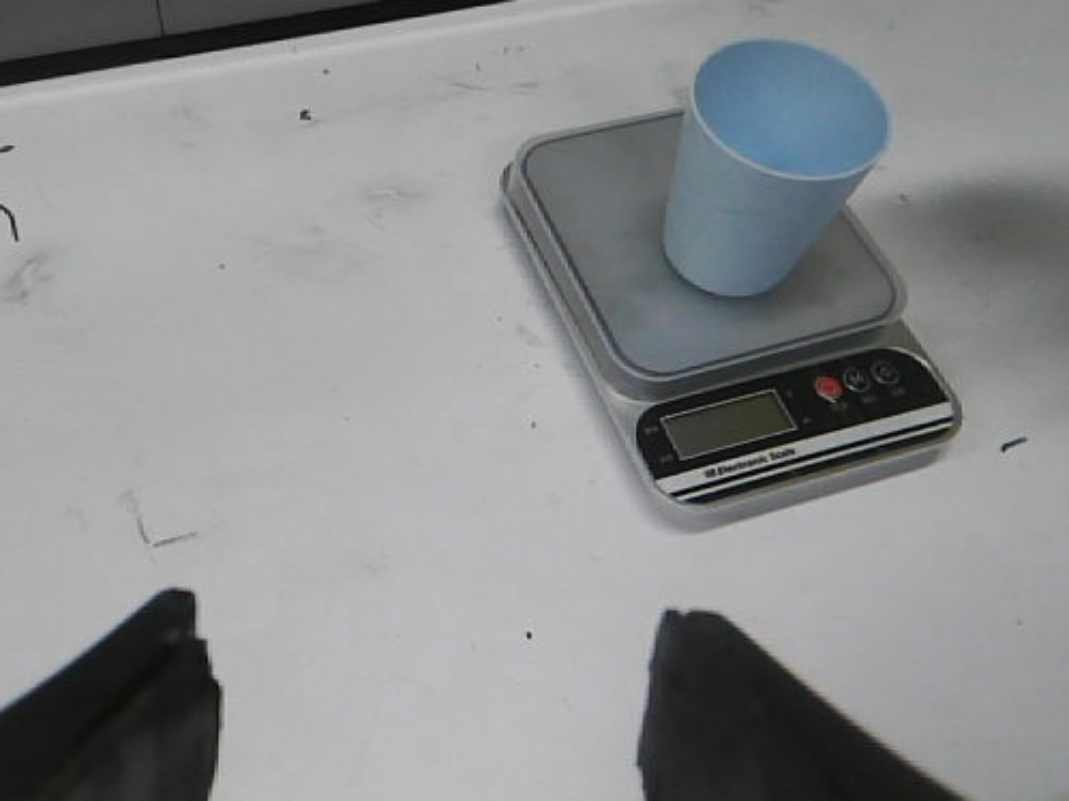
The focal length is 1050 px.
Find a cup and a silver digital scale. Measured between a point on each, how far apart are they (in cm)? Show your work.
Cup: pixel (783, 125), depth ≈ 43.4 cm
Silver digital scale: pixel (798, 393), depth ≈ 44.6 cm
Gap across the image ≈ 11.0 cm
Depth gap = 44.6 - 43.4 = 1.2 cm
Straight-line distance = √(gap across the image² + depth gap²) = √(11.0² + 1.2²) = 11.1 cm
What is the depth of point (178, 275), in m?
0.48
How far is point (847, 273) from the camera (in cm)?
46.6
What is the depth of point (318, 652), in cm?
39.2
